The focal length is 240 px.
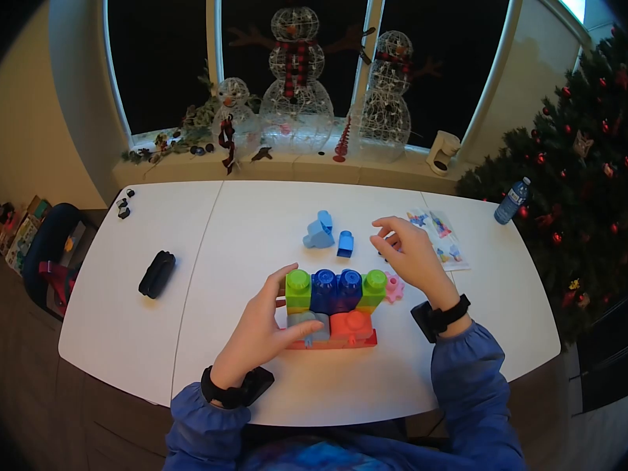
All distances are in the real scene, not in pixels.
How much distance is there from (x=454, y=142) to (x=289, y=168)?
103.2 cm

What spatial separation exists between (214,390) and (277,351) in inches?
3.95

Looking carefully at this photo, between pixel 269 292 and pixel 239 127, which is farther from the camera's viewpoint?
pixel 239 127

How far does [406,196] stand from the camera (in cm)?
64.4

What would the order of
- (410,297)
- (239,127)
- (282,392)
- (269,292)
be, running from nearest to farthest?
(269,292) → (282,392) → (410,297) → (239,127)

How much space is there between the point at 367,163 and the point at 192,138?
3.733 ft

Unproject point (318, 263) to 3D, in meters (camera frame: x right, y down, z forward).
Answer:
(0.010, 0.060, 0.520)

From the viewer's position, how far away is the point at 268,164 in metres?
1.311

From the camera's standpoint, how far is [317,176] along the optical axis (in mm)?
1343

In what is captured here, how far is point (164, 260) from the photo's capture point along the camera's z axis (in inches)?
17.72

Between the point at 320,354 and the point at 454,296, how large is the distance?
24.5 cm

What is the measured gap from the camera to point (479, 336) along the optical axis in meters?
0.261

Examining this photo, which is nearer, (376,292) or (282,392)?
(376,292)

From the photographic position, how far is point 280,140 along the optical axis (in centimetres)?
130.9

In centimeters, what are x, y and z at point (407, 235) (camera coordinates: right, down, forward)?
(13.2, -0.1, 32.5)

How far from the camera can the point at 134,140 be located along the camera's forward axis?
4.377 feet

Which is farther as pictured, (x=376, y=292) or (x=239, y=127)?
(x=239, y=127)

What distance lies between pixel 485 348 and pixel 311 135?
4.236ft

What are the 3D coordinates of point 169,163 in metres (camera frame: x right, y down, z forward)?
(-0.862, -0.431, 1.213)

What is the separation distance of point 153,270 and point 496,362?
64.1 cm

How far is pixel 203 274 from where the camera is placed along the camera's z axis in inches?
18.66

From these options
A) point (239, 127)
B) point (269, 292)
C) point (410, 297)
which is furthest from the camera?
point (239, 127)

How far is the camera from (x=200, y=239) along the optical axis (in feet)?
1.718
